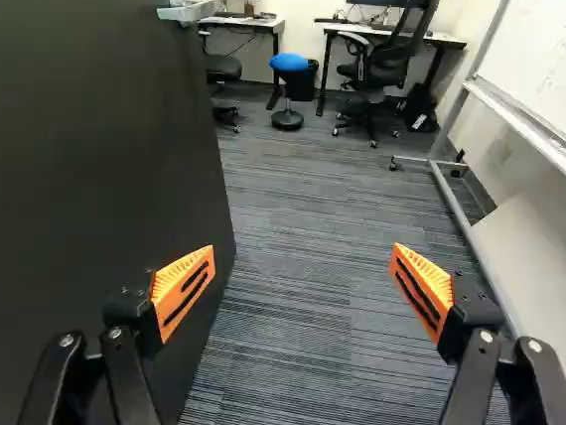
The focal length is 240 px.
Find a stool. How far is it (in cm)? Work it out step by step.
Pixel: (288, 62)
Endpoints: (288, 53), (288, 129)
Apparent size = 129 - 53 = 76 px
True size ~ 61.4 cm
Distance from the camera = focal length * true size / apparent size = 240 * 61.4 / 76 = 193.9 cm
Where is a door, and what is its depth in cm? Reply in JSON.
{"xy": [80, 147], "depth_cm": 29.3}
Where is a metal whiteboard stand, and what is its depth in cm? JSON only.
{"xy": [429, 159], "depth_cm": 175.9}
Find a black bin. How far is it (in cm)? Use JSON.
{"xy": [307, 85], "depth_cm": 268.8}
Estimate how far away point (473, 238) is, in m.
1.24
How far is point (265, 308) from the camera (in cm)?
101.3
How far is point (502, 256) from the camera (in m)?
1.13
